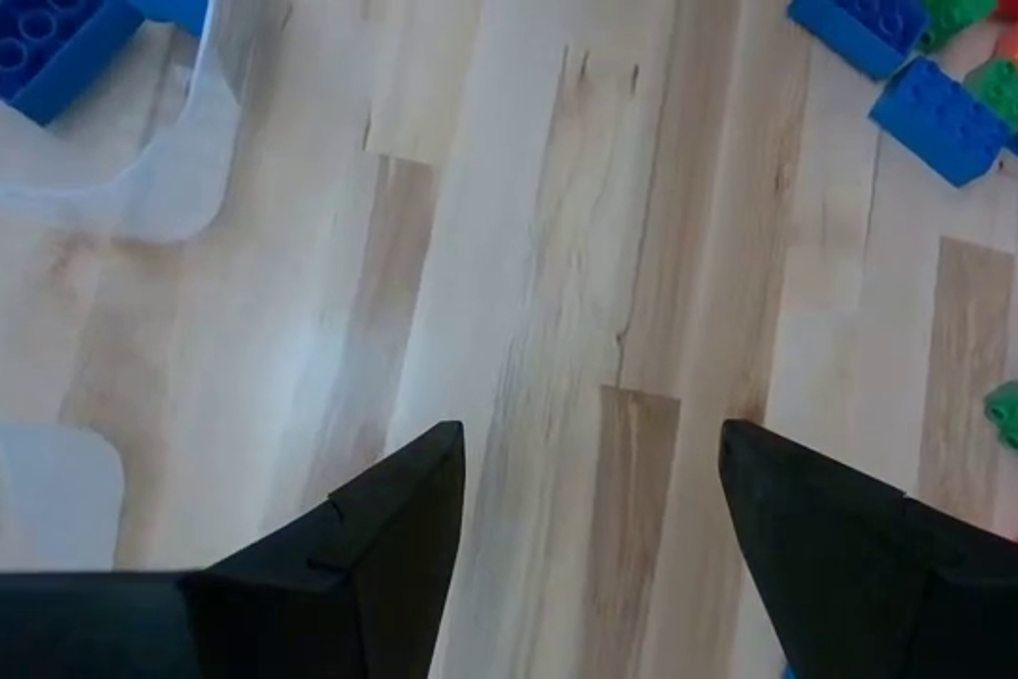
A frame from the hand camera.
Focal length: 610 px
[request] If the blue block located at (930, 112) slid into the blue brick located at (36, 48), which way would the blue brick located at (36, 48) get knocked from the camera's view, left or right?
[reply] left
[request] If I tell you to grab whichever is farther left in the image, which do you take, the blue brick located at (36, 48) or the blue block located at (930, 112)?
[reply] the blue brick
